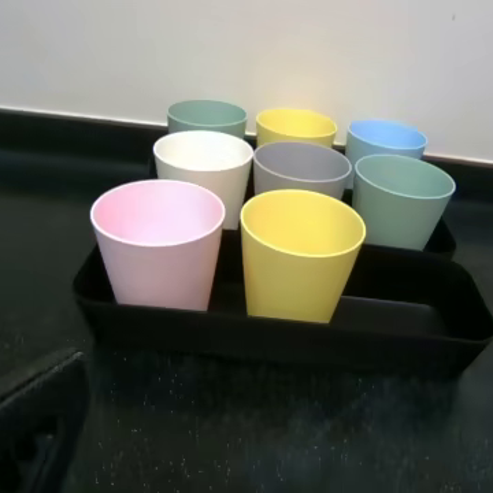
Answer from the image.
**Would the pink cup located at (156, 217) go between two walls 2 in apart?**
no

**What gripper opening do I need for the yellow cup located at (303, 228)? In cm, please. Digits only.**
6

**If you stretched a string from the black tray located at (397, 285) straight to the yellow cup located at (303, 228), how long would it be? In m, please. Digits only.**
0.10

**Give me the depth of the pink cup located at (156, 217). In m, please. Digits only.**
0.29

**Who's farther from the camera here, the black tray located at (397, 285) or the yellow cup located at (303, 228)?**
black tray

